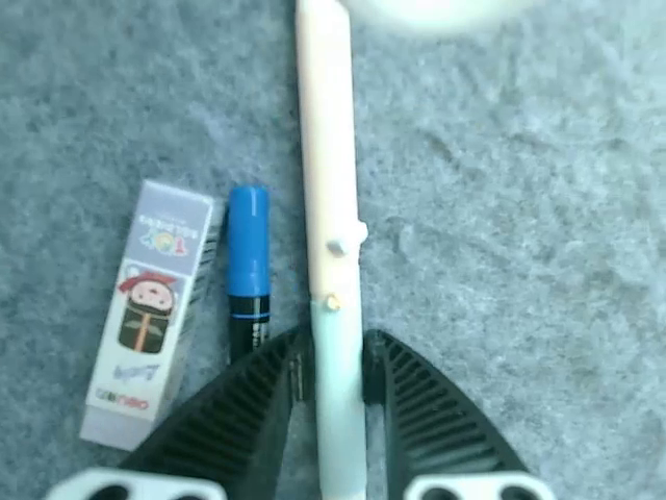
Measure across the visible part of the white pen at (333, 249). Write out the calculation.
Actual size ≈ 1.2 cm
Edge pixels: (308, 251), (359, 248)
Size in pixels = √((359 - 308)² + (251 - 248)²) = 51 px
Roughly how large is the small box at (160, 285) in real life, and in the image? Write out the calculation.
Actual size ≈ 5.9 cm
Edge pixels: (117, 447), (186, 191)
Size in pixels = √((186 - 117)² + (447 - 191)²) = 265 px
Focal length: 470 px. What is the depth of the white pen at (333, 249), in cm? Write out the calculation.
Depth = focal length × actual size / size in pixels = 470 × 1.2 / 51 = 11.1 cm
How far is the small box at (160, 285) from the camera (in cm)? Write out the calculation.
Depth = focal length × actual size / size in pixels = 470 × 5.9 / 265 = 10.5 cm
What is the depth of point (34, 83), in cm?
11.0
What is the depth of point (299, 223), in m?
0.117
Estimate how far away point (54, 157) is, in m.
0.112
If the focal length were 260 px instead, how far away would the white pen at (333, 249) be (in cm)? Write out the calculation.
Depth = focal length × actual size / size in pixels = 260 × 1.2 / 51 = 6.1 cm
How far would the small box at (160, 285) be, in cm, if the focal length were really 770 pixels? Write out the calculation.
Depth = focal length × actual size / size in pixels = 770 × 5.9 / 265 = 17.1 cm
